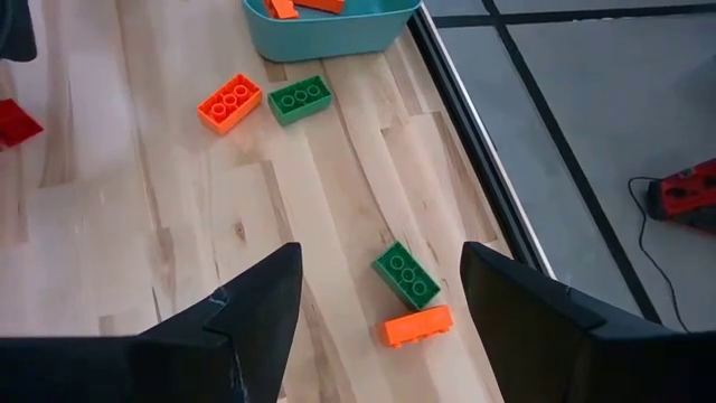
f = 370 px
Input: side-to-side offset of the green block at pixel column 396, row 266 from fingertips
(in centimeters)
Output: 2.8 centimeters right, roughly.
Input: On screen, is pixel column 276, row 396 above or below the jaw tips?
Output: In the photo, pixel column 276, row 396 is below the jaw tips.
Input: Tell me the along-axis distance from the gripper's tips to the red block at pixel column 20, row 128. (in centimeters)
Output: Around 24.0 centimeters forward.
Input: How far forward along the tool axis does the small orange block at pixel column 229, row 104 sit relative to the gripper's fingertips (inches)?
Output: Around 11.4 inches to go.
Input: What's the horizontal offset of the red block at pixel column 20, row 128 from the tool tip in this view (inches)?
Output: Around 12.7 inches left.
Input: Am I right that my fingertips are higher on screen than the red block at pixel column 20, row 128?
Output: No.
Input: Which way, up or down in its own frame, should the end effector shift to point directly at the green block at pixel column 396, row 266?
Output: Shift down.
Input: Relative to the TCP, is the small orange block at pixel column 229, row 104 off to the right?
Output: no
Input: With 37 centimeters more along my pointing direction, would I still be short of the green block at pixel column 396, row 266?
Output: no
